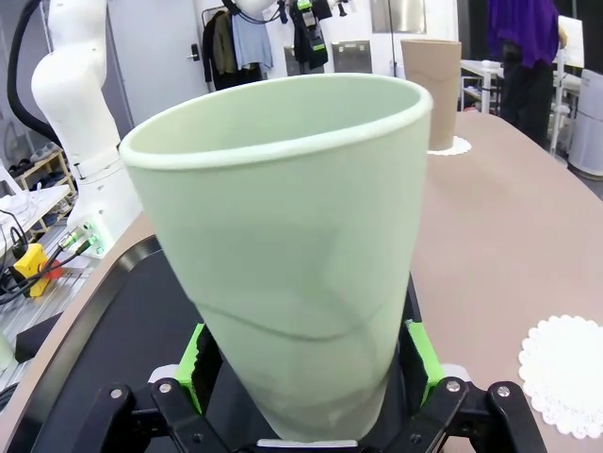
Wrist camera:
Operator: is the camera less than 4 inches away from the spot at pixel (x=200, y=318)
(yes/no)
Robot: no
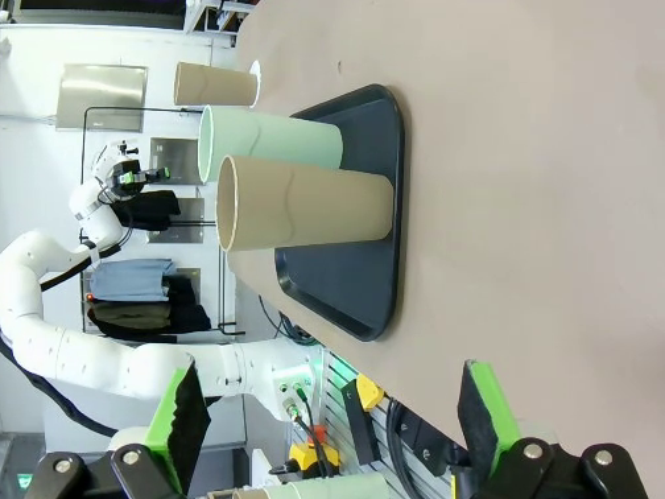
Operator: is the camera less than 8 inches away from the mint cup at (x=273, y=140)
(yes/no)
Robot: no
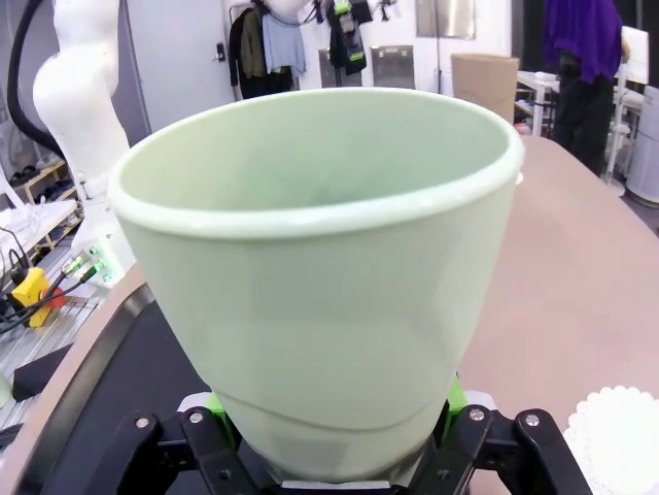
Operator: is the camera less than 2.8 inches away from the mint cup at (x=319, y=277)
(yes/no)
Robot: yes
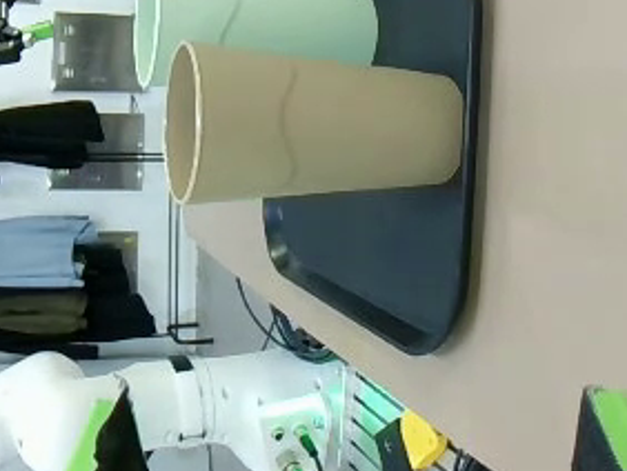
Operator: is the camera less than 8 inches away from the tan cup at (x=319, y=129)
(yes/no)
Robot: no
